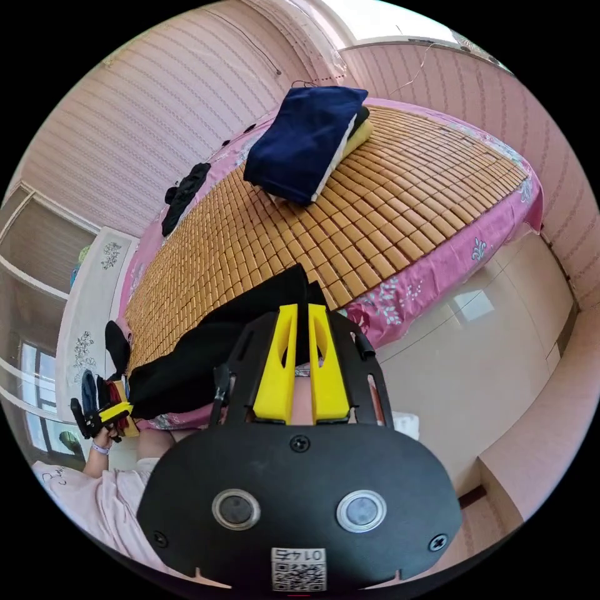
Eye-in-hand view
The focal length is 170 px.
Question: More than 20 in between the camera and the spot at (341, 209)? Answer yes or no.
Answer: no

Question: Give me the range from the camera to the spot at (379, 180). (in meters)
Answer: 0.263 m

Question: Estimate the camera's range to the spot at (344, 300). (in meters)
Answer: 0.237 m

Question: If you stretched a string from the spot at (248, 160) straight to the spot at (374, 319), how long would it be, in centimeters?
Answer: 44.3 cm

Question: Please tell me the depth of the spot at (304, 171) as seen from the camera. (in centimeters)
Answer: 26.6 cm

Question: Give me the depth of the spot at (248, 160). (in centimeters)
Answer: 32.6 cm

